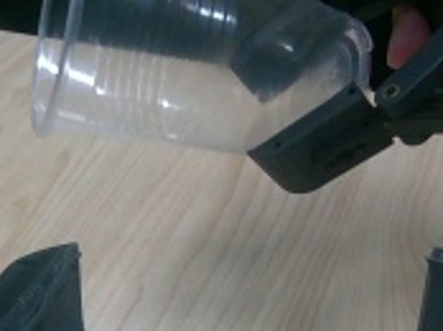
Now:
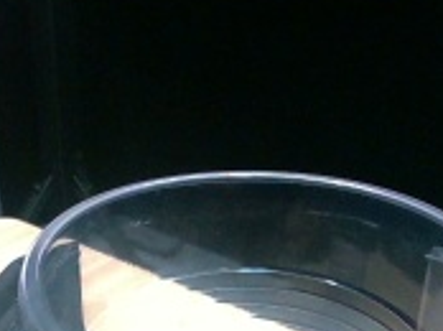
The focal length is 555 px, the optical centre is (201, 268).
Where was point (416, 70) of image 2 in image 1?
out of view
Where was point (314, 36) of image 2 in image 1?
out of view
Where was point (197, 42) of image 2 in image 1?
out of view
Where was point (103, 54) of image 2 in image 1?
out of view
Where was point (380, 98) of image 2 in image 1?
out of view
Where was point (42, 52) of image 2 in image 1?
out of view
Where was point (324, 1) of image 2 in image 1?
out of view
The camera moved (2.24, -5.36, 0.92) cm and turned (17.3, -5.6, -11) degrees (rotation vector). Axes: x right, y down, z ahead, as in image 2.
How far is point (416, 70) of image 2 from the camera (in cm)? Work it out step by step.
Same point in image 1: out of view, so can't triangulate
Estimated depth ≈ 82.8 cm
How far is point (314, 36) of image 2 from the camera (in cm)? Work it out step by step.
Same point in image 1: out of view, so can't triangulate
Estimated depth ≈ 91.7 cm
